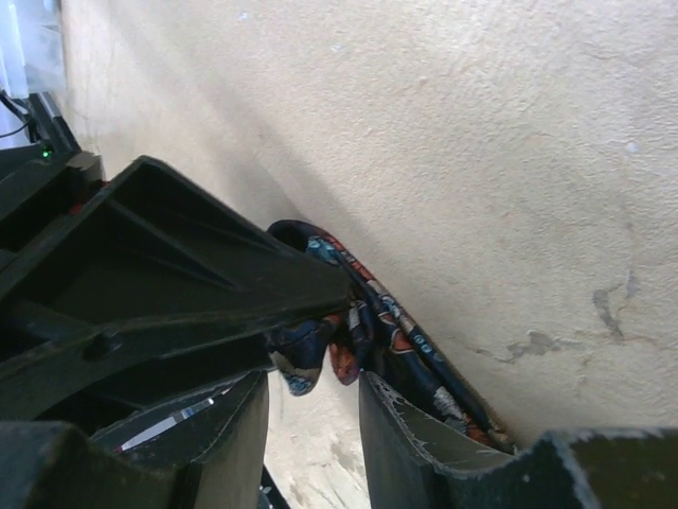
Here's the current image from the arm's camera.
Determine whether the spot at pixel (x=325, y=139) or the spot at pixel (x=221, y=74) is closer to the camera.
spot at pixel (x=325, y=139)
How distant is the spot at pixel (x=426, y=155) from the spot at pixel (x=173, y=35)? Measure in m. Just the number.
0.16
What distance separates the spot at pixel (x=124, y=409) from the camera? Measure in m. Just the number.
0.14
